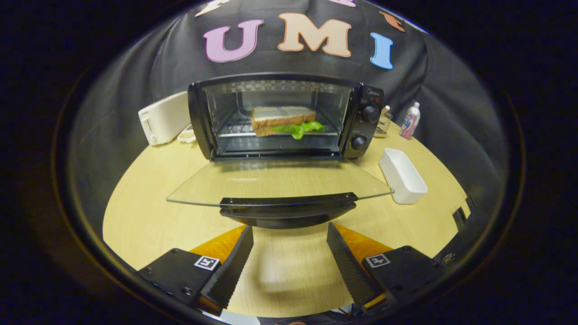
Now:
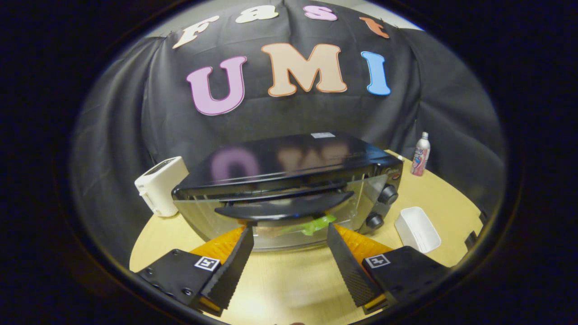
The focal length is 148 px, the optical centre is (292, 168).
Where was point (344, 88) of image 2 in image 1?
[348, 54]
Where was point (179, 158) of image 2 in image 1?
[184, 92]
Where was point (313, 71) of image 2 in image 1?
[322, 37]
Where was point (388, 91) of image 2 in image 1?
[390, 66]
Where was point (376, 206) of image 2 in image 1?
[360, 124]
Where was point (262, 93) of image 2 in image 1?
[272, 47]
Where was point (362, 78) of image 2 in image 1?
[367, 51]
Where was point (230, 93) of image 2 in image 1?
[242, 45]
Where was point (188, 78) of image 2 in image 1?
[204, 35]
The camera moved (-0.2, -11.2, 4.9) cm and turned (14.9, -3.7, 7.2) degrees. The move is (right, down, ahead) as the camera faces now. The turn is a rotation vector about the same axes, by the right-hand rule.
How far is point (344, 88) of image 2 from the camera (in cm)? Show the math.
In image 1: (348, 54)
Lens distortion: too large to triangulate
Depth ≈ 55.1 cm
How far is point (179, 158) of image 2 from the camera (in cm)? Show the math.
In image 1: (184, 92)
Lens distortion: too large to triangulate
Depth ≈ 40.6 cm
